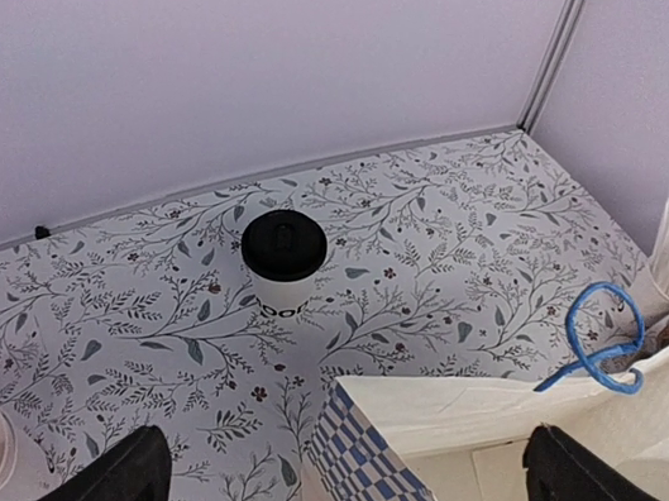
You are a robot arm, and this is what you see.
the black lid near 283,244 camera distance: 43 cm
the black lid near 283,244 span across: 9 cm
